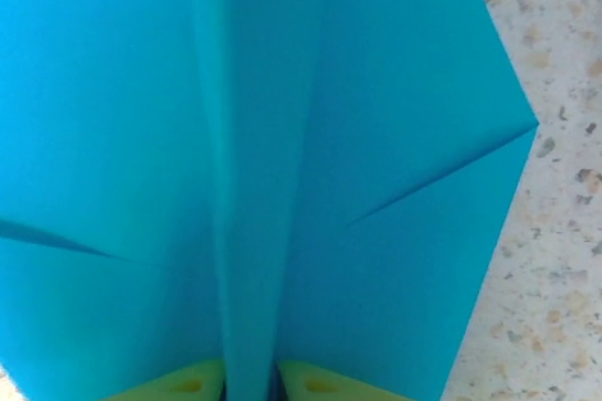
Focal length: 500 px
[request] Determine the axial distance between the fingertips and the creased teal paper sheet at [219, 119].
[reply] 14 millimetres.
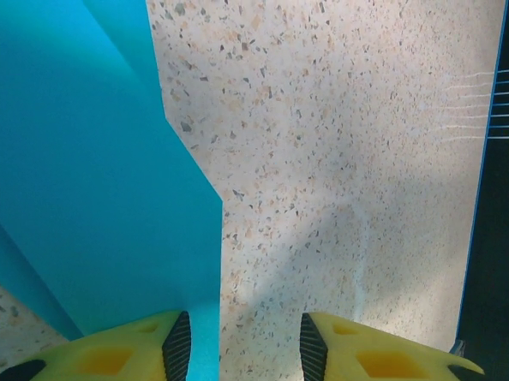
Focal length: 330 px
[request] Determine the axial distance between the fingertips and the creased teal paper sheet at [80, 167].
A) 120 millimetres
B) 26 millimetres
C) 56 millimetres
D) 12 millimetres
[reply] D) 12 millimetres
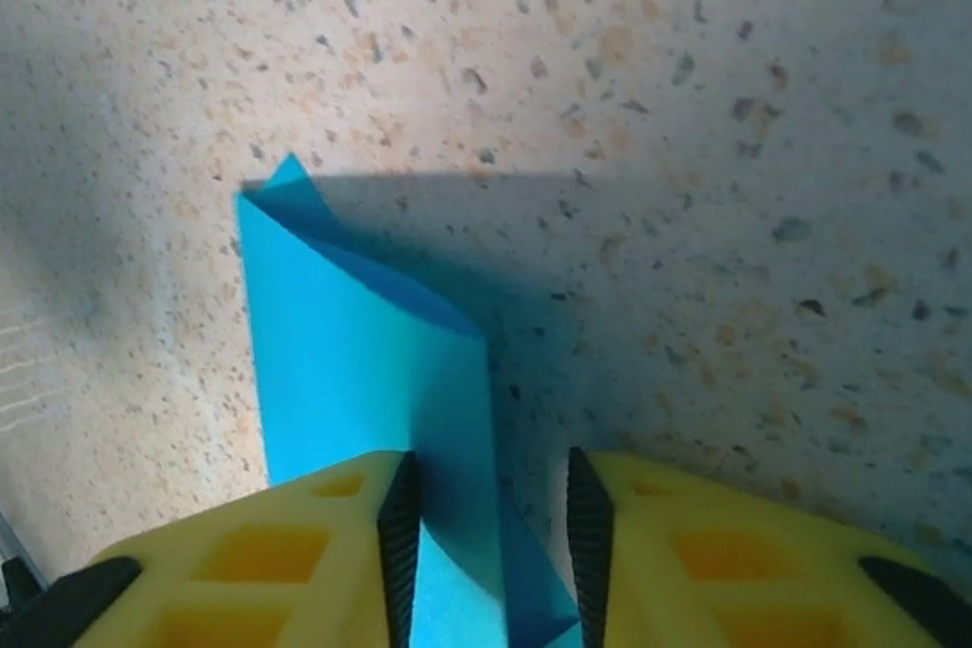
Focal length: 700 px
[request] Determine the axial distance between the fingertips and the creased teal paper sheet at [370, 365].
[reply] 22 millimetres.
